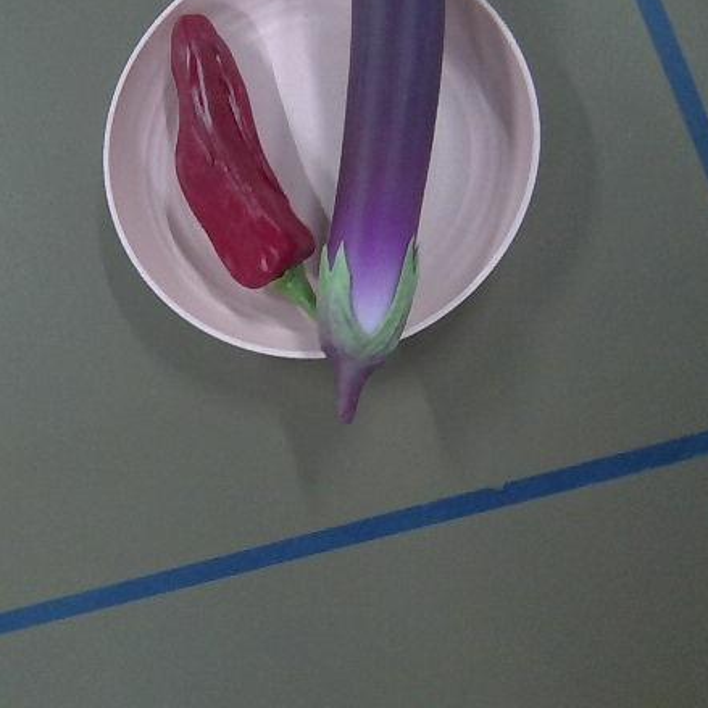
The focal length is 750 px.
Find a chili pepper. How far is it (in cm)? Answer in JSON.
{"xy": [234, 192], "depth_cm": 32.9}
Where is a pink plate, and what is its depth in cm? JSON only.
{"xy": [276, 2], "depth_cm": 37.0}
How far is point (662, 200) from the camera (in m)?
0.336
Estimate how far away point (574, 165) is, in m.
0.345
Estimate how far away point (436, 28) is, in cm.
30.7
